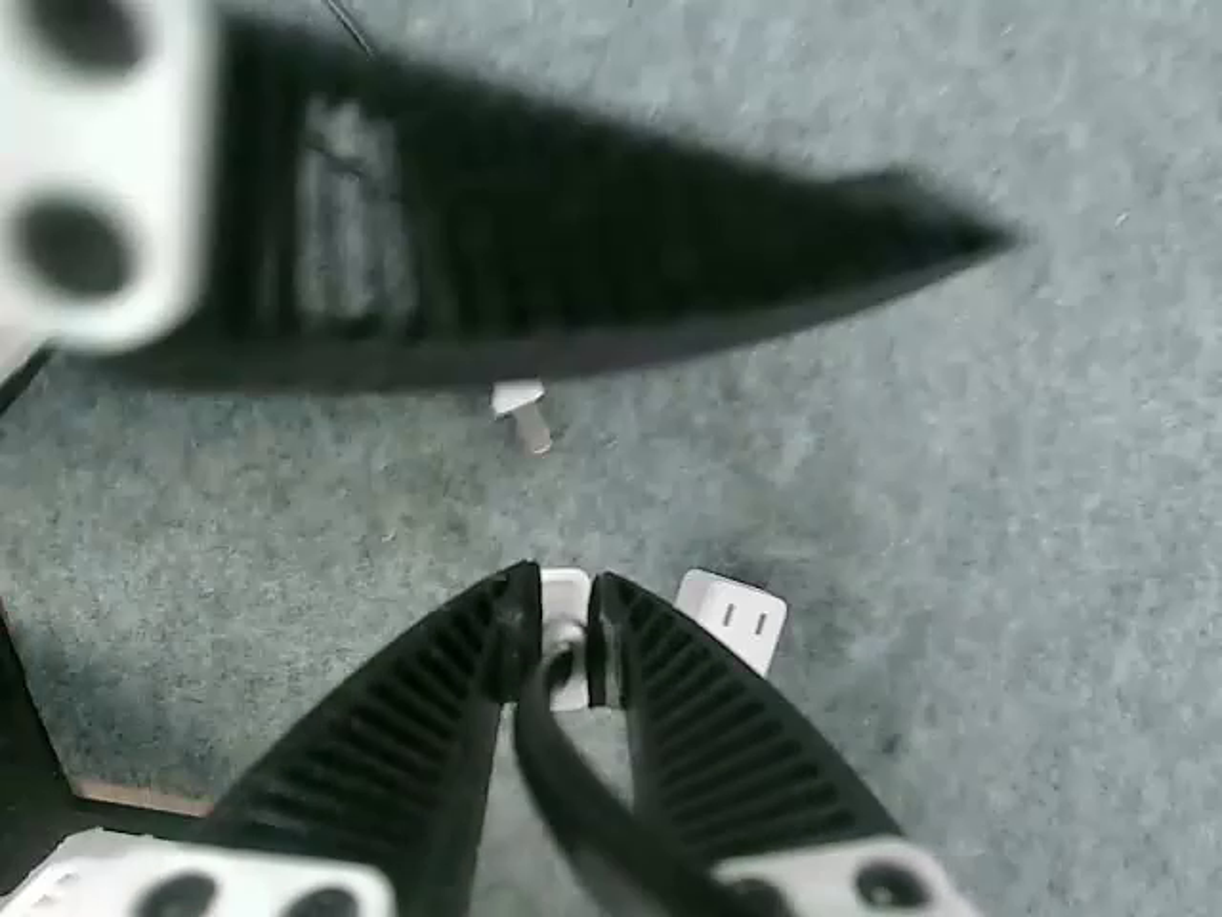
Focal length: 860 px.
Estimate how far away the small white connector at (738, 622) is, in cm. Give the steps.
Physical size: about 3.4 cm
Edge pixels: (677, 597), (777, 639)
Apparent size = sqrt((777 - 677)^2 + (639 - 597)^2) = 108 px
Distance from the camera = focal length * physical size / apparent size = 860 * 3.4 / 108 = 27.1 cm
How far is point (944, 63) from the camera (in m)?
0.263
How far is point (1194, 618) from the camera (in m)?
0.315
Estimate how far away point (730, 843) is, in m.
0.080
